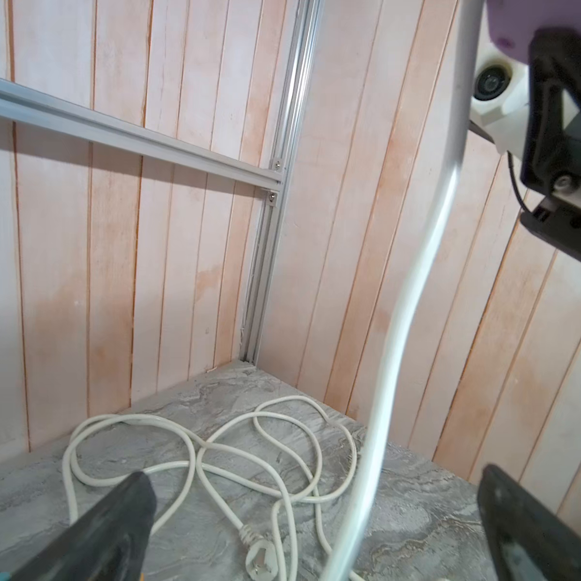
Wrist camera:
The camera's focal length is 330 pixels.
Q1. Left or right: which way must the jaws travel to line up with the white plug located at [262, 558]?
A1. left

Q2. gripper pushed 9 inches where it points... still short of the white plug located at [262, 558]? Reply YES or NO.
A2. NO

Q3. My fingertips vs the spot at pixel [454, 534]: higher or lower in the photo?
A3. higher

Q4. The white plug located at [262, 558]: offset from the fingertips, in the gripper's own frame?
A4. 2.1 inches left / 10.9 inches down / 4.7 inches forward

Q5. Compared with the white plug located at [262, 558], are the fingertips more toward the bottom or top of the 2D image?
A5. top

